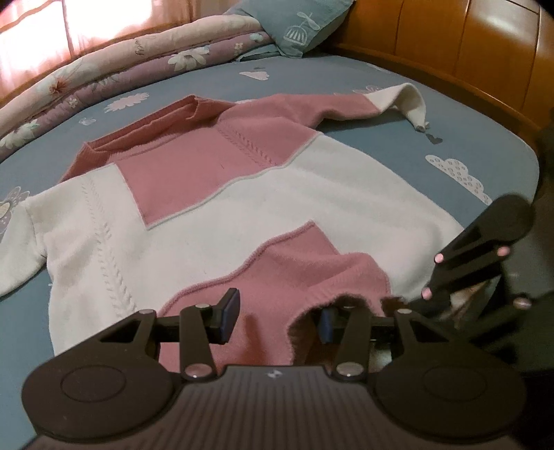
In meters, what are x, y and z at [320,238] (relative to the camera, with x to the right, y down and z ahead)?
(0.043, 0.004, 0.234)

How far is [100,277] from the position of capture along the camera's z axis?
8.15 inches

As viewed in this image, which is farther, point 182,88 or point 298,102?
point 182,88

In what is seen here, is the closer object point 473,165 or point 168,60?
point 473,165

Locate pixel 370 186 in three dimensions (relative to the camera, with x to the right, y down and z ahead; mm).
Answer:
(113, -56, 283)

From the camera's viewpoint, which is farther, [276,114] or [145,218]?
[276,114]

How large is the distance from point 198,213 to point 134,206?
0.088m

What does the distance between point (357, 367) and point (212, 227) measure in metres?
0.209

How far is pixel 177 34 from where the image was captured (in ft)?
2.327

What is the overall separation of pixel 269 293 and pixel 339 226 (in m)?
0.098

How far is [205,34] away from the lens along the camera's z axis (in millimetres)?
762

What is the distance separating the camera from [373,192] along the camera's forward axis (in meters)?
0.278

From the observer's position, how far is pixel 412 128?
0.416 m

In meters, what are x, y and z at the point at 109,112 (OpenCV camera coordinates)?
(-0.462, -0.344, 0.566)

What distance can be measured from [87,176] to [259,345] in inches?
14.27

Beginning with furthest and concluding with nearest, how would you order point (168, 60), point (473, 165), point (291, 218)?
1. point (168, 60)
2. point (473, 165)
3. point (291, 218)

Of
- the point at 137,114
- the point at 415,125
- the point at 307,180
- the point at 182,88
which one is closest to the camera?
the point at 307,180

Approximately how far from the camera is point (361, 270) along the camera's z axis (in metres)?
0.171

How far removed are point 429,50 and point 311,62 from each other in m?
0.443

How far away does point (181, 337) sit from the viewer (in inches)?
3.08

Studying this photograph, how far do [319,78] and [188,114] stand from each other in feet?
1.443

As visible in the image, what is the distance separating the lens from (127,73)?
684mm

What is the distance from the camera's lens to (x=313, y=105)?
0.374 m
